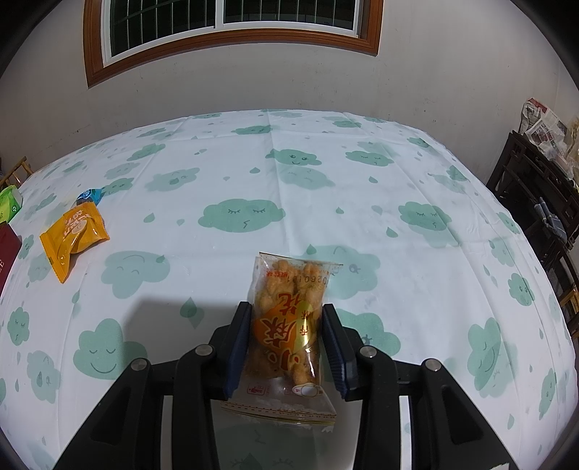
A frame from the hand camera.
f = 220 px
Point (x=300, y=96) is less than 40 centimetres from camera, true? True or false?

false

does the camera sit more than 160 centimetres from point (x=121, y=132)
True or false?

false

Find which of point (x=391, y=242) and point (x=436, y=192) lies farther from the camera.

point (x=436, y=192)

